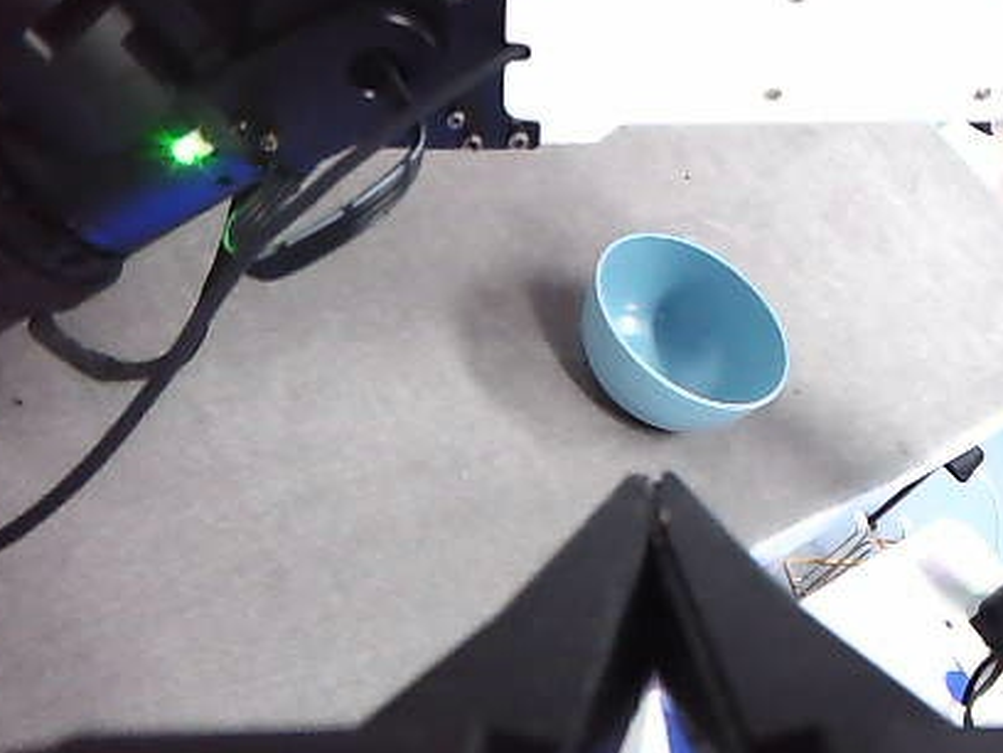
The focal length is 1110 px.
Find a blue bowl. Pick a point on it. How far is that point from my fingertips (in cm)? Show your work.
Where the fingertips would meet: pixel (659, 553), depth: about 12.3 cm
Blue bowl: pixel (684, 343), depth: about 64.5 cm
Ahead = object depth - fingertip depth = 64.5 - 12.3 = 52.2 cm
Right of the fingertips: about 1.9 cm
Down from the fingertips: about 0.4 cm
Straight-line distance = sqrt(ahead^2 + right^2 + down^2) = sqrt(52.2^2 + 1.9^2 + 0.4^2) = 52.2 cm
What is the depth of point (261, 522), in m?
0.46
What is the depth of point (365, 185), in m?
0.56
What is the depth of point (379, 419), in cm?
52.1
